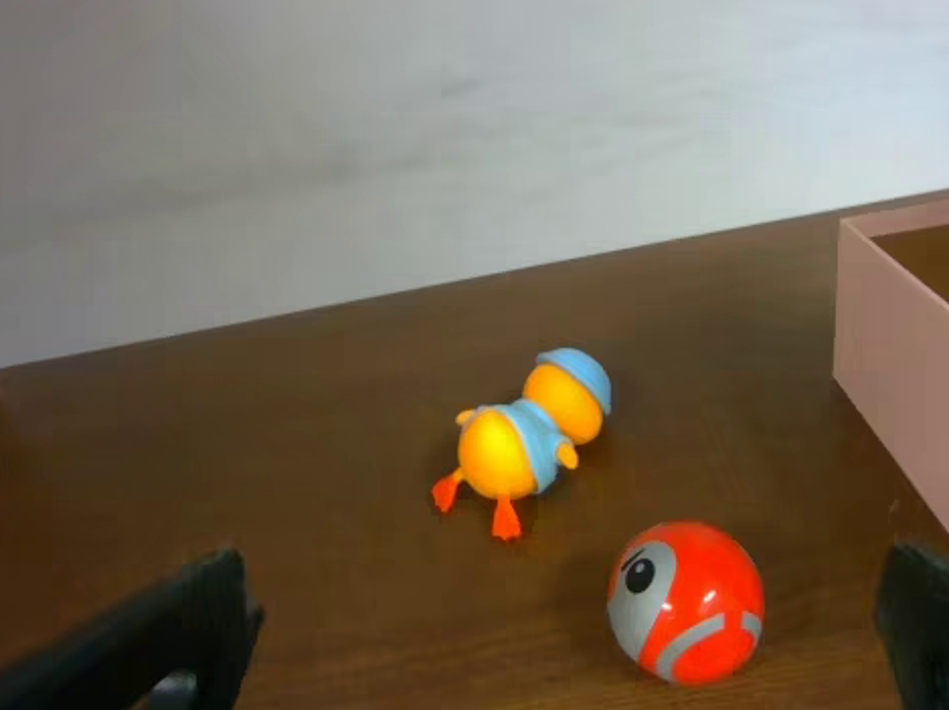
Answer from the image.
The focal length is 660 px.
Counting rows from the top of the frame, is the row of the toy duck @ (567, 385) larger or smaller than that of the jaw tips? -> smaller
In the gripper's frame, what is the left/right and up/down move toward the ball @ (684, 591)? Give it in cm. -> 3.9 cm to the right, 10.2 cm down
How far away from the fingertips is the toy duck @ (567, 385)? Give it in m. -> 0.278 m
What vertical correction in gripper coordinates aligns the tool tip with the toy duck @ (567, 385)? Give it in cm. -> 11.1 cm down
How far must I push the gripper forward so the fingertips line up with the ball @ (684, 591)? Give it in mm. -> 95 mm
